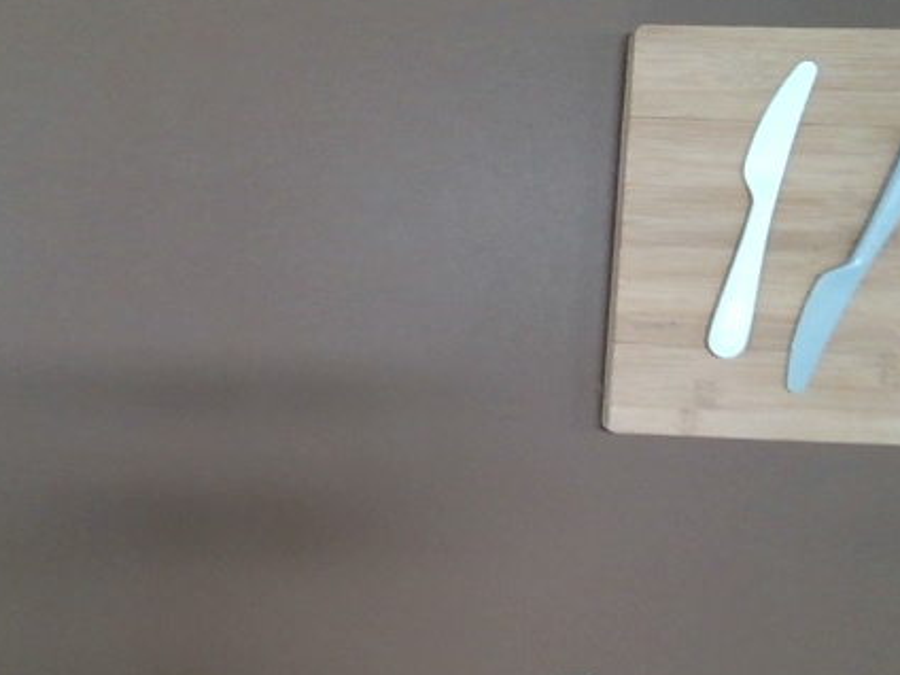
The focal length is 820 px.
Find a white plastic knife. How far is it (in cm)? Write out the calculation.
Location: (771, 147)
Edge pixels: (720, 354), (792, 70)
Apparent span = sqrt((792 - 720)^2 + (354 - 70)^2) = 293 px
Actual span: about 16.5 cm
Distance = focal length * actual span / apparent span = 820 * 16.5 / 293 = 46.2 cm
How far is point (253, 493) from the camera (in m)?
0.530
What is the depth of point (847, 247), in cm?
47.3
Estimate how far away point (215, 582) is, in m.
0.539
